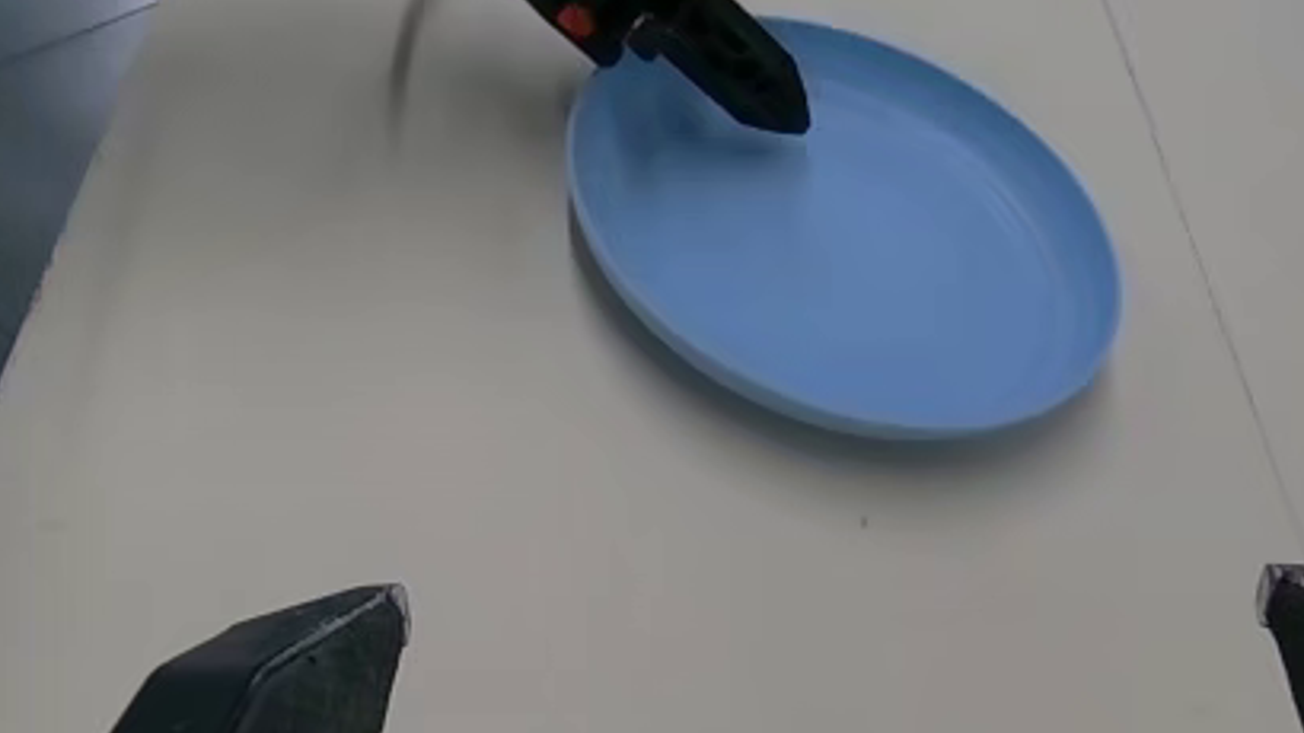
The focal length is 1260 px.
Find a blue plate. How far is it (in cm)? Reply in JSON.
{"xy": [897, 272], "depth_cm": 41.8}
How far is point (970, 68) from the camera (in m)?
0.51
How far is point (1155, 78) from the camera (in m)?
0.55
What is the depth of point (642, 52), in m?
0.40
